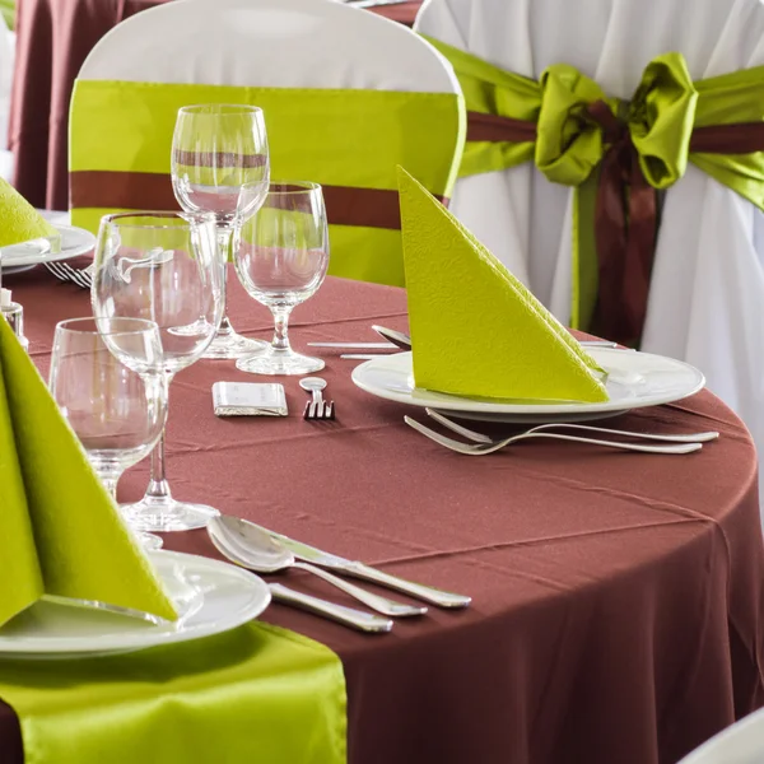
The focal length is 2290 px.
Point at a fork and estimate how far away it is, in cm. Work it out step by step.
Pixel: (536, 434)
Edges: (404, 419), (702, 447)
Size in the image = sqrt((702 - 404)^2 + (447 - 419)^2) = 299 px
Real size ≈ 19.8 cm
Distance = focal length * real size / size in the image = 2290 * 19.8 / 299 = 151.6 cm
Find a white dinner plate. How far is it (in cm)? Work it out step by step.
Pixel: (620, 389)
Edges: (358, 386), (704, 383)
Size in the image = sqrt((704 - 358)^2 + (386 - 383)^2) = 346 px
Real size ≈ 24.7 cm
Distance = focal length * real size / size in the image = 2290 * 24.7 / 346 = 163.5 cm
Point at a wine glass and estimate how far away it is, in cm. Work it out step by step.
Pixel: (180, 310)
Edges: (157, 213), (172, 529)
Size in the image = sqrt((172 - 157)^2 + (529 - 213)^2) = 316 px
Real size ≈ 19.8 cm
Distance = focal length * real size / size in the image = 2290 * 19.8 / 316 = 143.5 cm
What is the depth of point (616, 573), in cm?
132.8
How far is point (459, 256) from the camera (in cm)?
159.3
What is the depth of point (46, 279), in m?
1.982
